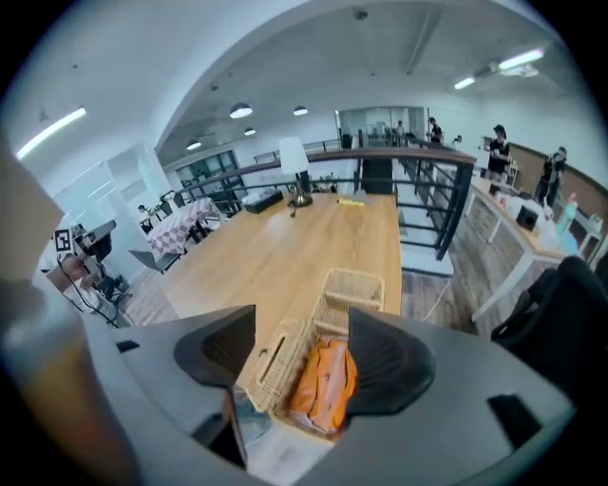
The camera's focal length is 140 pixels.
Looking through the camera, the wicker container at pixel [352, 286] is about 32.6 centimeters away.
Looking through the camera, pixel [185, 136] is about 358.9 centimeters away.
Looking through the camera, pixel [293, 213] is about 78.5 centimeters away.
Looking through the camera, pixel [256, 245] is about 63.8 centimeters away.
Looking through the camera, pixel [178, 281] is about 53.6 centimeters away.
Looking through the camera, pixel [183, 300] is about 44.4 centimeters away.
